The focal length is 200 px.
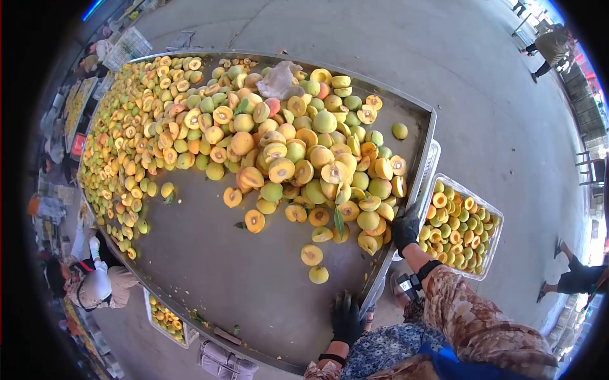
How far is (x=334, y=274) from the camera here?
1.842 ft

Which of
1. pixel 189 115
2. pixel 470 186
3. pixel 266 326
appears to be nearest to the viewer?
pixel 189 115

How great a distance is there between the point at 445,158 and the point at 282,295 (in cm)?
112.9

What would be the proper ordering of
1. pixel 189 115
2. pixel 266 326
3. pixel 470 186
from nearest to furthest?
pixel 189 115, pixel 266 326, pixel 470 186

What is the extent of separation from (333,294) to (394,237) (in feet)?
0.86

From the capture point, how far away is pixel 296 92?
49.7 centimetres

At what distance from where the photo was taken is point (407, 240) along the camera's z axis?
47.8 centimetres

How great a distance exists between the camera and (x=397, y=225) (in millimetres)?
498

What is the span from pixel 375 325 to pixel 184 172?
121.2cm

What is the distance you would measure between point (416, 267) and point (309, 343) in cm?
48.1

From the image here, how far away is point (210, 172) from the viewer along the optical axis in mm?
547

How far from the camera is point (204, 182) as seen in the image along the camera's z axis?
1.897 feet

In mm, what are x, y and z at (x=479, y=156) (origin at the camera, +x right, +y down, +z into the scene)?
(1143, -289, 1060)

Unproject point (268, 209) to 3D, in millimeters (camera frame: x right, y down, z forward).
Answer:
(-157, 38, 544)

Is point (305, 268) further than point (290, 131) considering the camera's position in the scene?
Yes

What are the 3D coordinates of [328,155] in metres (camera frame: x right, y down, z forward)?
(0.013, -0.097, 0.459)

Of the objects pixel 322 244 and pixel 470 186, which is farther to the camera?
pixel 470 186

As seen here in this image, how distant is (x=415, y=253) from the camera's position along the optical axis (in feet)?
1.36

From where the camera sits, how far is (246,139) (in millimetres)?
461

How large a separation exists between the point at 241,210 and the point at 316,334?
0.50 metres

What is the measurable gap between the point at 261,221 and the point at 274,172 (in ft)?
0.56

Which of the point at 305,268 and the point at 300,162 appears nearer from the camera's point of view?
the point at 300,162

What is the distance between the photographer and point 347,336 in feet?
1.52
